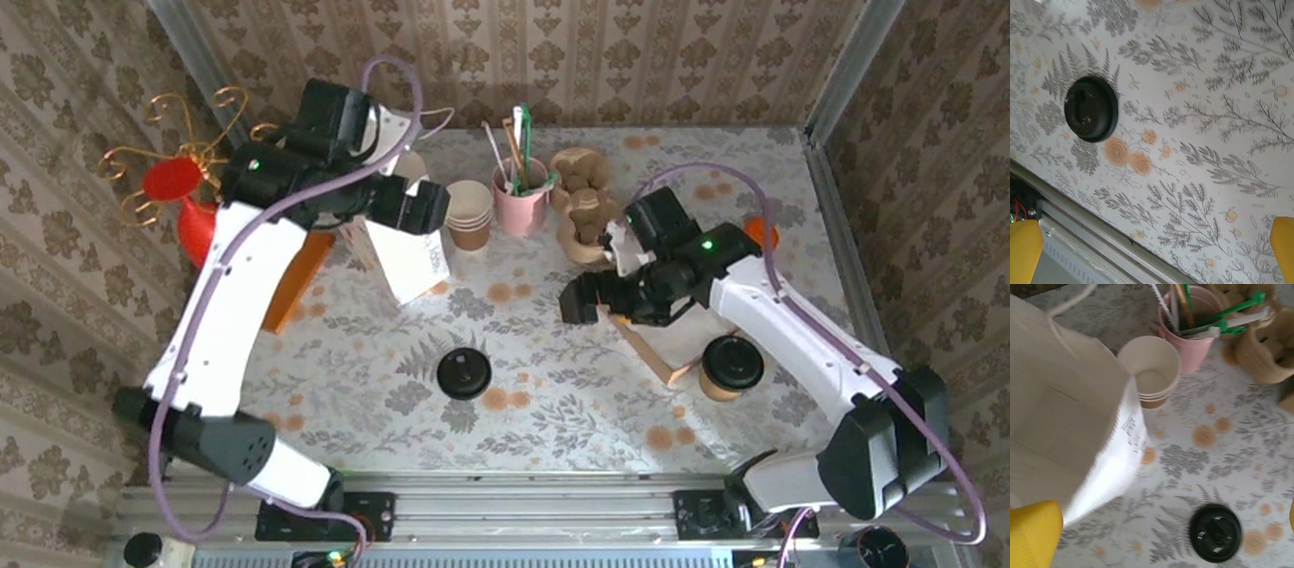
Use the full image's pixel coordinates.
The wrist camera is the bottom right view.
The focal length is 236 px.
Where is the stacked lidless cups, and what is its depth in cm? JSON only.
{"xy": [1151, 369], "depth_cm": 40.0}
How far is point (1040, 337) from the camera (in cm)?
19.5
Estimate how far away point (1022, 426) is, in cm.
40.7
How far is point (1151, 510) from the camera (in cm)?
39.1
